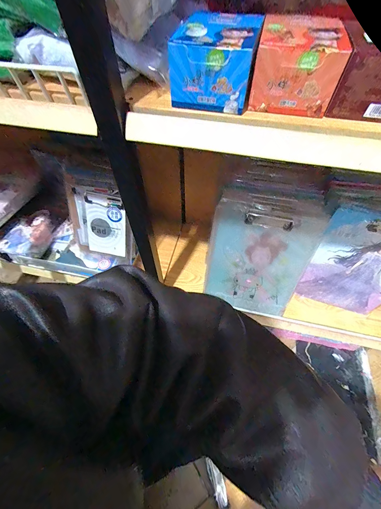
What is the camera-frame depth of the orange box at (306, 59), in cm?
23.7
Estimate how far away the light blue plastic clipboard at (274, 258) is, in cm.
54.7
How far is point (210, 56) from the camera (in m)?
0.213
